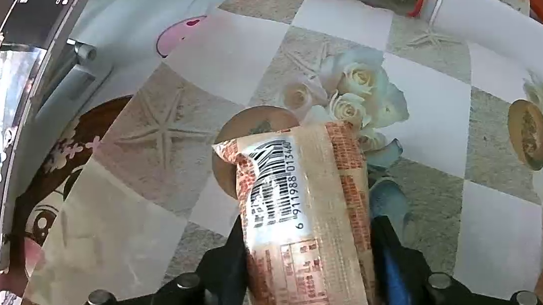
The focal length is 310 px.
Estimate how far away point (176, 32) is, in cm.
18.4
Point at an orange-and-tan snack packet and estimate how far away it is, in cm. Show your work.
Location: (306, 242)
Opposite edges: (248, 257), (370, 240)
Size in pixels = sqrt((370 - 248)^2 + (257 - 240)^2) = 123 px
Physical size ≈ 4.1 cm
Distance = focal length * physical size / size in pixels = 310 * 4.1 / 123 = 10.3 cm
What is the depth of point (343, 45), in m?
0.179
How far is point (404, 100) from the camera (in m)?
0.165
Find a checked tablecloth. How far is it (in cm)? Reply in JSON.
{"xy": [431, 131], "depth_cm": 15.8}
